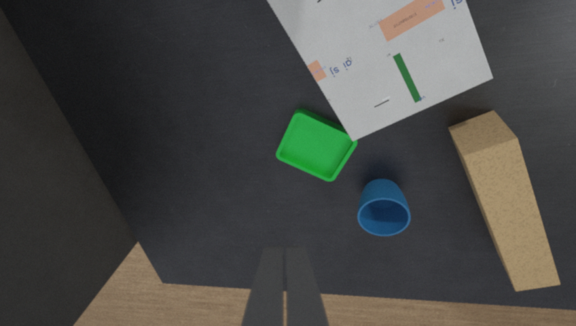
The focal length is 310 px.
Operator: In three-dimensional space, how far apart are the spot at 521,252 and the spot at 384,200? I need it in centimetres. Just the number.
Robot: 16.0
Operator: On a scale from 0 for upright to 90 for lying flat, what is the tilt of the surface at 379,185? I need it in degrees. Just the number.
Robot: 10
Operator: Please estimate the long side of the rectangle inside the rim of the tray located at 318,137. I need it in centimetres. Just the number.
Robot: 7.5
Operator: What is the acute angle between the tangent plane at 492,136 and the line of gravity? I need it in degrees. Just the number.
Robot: 0
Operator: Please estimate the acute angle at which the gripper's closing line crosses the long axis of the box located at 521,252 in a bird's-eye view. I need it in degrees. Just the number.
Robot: 58
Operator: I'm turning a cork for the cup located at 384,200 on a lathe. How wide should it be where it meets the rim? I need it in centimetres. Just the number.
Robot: 5.8
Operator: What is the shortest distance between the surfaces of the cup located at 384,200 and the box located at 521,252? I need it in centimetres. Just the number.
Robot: 7.3
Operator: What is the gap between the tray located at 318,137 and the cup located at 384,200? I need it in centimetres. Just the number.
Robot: 4.0
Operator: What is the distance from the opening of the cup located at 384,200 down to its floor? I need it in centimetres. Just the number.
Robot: 4.4
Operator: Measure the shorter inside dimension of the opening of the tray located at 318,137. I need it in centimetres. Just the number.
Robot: 6.5
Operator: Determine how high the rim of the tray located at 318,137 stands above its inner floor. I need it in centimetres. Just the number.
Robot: 1.0
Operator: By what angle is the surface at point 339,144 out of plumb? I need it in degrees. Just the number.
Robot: 90
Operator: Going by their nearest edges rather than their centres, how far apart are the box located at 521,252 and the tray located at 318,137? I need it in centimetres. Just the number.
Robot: 10.2
